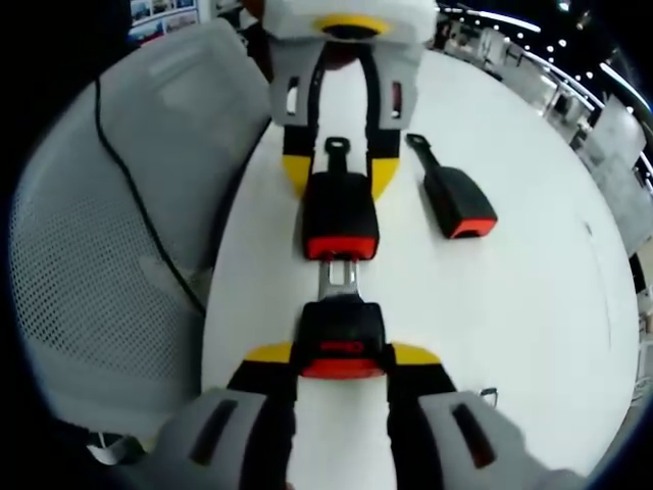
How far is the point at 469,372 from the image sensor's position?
0.116 meters

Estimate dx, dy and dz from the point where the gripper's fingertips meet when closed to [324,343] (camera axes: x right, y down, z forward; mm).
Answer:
(-8, -12, -19)

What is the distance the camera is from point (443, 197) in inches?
6.32

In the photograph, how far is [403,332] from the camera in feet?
0.435

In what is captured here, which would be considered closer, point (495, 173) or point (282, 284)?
point (282, 284)

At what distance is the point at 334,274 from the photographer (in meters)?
0.149

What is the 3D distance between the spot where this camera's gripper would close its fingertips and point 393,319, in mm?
41

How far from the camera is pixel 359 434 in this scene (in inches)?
3.93

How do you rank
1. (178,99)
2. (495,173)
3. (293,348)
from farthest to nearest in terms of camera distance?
(495,173)
(178,99)
(293,348)

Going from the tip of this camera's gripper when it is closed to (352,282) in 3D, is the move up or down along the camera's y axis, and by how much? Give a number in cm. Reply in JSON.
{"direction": "up", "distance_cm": 4.0}

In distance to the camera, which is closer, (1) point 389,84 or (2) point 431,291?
(1) point 389,84

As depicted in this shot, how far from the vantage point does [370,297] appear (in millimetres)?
144

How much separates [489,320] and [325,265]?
0.455ft

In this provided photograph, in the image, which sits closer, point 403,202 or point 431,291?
point 431,291

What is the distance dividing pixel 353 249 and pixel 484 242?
131 mm

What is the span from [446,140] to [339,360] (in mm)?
297

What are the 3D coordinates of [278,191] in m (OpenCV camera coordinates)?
(-0.050, -0.053, 0.187)

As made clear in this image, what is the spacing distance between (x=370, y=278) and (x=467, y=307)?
8.2 centimetres

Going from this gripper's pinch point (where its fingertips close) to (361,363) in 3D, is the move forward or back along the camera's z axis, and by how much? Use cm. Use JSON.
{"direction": "back", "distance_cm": 2.5}

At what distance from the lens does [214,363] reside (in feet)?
0.386

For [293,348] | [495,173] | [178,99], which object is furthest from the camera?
[495,173]

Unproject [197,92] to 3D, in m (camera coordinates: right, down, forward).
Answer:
(-0.144, -0.167, 0.148)

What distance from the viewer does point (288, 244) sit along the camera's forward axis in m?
0.162

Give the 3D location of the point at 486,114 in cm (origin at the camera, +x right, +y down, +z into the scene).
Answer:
(35.4, -31.2, 33.0)

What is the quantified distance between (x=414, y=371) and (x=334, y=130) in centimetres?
25.8

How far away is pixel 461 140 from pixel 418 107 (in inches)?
3.96

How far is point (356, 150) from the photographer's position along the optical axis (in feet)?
0.712
